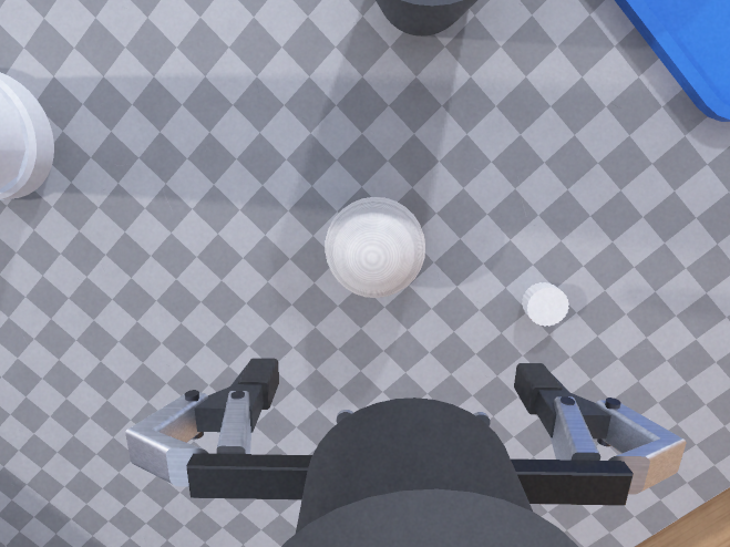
the ball range from camera (centimeters)	27
side offset from the fingertips to the cap (centimeters)	right: 11
wrist frame vert delta from the tool axis to the ball (centimeters)	up: 3
Image up/down needed from the gripper's centerline for pixel 525,169	up
pixel 525,169 L/R of the gripper	right
left-right and up-down from the tool axis to pixel 216,120 (centimeters)	left: 12 and up: 10
pixel 267,518 left-right relation to gripper	left
vertical error from the tool axis to pixel 267,518, wrist view (centimeters)	down: 24
